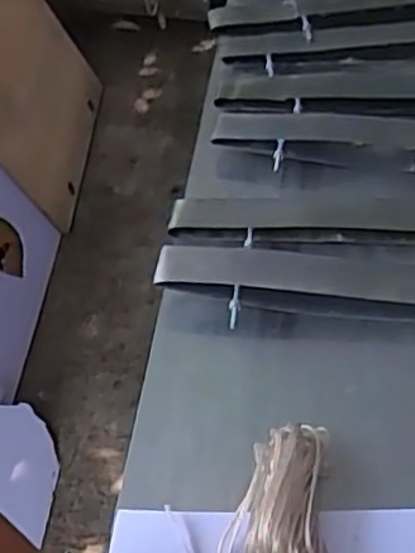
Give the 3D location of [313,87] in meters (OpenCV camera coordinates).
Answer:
(0.118, -0.205, 0.836)

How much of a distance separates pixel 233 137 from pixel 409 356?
0.306 metres

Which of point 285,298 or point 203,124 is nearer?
point 285,298

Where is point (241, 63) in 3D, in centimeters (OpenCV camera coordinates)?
(4.1, -24.6, 90.2)

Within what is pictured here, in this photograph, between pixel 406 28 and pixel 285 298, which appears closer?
pixel 285 298

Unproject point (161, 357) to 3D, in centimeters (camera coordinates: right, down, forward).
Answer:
(-4.1, 7.4, 66.7)

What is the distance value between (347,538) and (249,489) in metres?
0.079

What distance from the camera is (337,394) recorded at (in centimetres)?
58.3

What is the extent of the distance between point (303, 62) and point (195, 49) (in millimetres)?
1527

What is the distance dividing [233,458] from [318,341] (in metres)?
0.146

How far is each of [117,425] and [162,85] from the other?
118.1 cm

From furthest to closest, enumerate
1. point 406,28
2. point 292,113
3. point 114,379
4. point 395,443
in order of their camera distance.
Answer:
point 114,379 → point 406,28 → point 292,113 → point 395,443

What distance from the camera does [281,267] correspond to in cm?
63.5

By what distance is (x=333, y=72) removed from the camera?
87.0 centimetres

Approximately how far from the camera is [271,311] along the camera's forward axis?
65.0cm

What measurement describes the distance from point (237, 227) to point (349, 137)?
0.165m

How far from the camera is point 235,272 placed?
2.085 feet

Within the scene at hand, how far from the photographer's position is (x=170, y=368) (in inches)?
25.73

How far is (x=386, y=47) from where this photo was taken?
89.4 cm

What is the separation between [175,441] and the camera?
1.909 feet

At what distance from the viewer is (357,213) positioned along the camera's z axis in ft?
2.255

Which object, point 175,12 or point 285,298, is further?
point 175,12

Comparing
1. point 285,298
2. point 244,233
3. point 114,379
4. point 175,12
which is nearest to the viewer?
point 285,298
